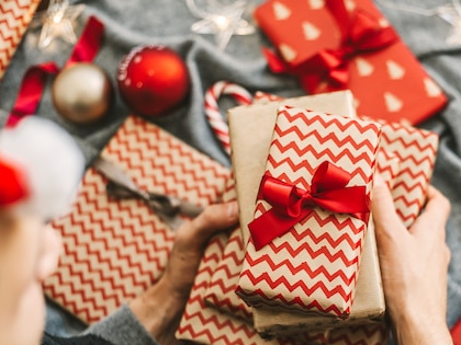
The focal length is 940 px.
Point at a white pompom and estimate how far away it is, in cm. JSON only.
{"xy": [44, 164], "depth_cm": 60.4}
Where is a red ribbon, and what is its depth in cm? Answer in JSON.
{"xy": [305, 200], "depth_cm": 85.1}
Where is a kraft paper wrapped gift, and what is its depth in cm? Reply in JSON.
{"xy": [311, 214], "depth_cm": 85.8}
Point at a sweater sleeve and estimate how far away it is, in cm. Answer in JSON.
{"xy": [132, 338], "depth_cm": 103.6}
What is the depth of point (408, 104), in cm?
111.3
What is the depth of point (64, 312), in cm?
110.8
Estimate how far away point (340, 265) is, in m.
0.846
